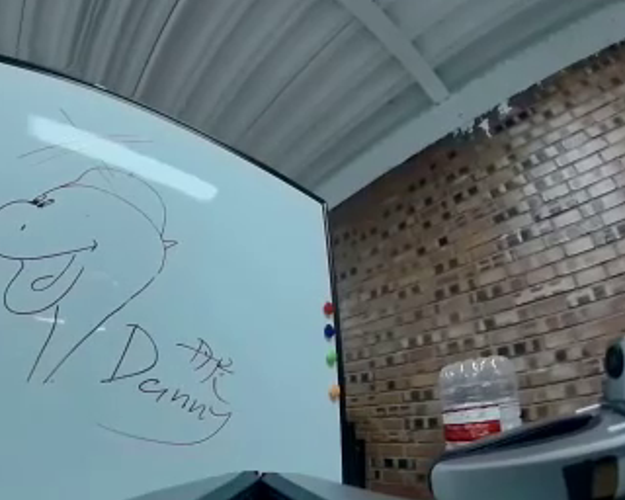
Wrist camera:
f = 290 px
Query: how far away is the spot at (x=311, y=377) from the camera in this shot
Result: Maybe 53.0 cm.
Query: how far away is the spot at (x=295, y=219) from the camera in this shot
Result: Maybe 70.7 cm.
Query: how far away is the spot at (x=270, y=463) from the camera in this shot
Result: Maybe 38.1 cm.
